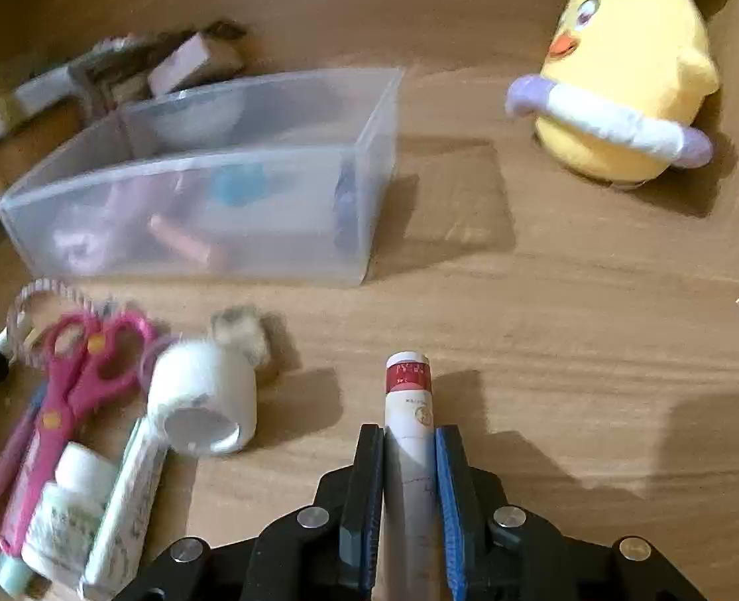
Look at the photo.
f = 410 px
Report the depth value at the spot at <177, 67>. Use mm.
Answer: Around 317 millimetres.
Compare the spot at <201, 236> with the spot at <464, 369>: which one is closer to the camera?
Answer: The spot at <464, 369> is in front.
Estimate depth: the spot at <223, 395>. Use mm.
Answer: 123 millimetres.
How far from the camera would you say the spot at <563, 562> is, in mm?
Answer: Around 56 millimetres.
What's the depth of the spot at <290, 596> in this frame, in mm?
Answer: 54 millimetres, roughly.
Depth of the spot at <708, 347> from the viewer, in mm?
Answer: Roughly 153 millimetres.
